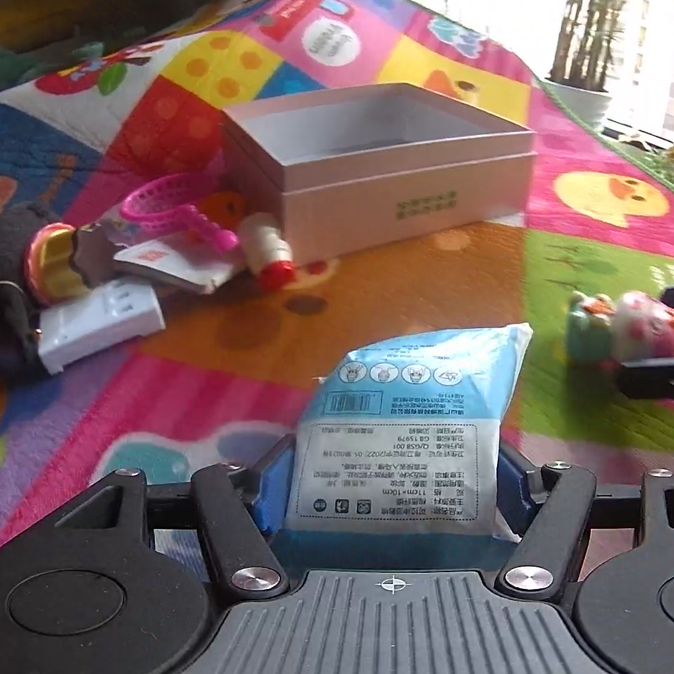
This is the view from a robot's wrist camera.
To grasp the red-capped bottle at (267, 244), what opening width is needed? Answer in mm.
Best guess: 26 millimeters.

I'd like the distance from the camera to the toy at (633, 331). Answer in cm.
It's 19.7 centimeters away.

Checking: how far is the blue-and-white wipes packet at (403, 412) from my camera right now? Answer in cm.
I'd say 12.8 centimeters.

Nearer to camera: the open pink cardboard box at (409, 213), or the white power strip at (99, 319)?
It's the white power strip.

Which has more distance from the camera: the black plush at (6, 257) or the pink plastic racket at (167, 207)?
The pink plastic racket, by depth.

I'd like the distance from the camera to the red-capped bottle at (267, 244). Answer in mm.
256 millimeters from the camera.

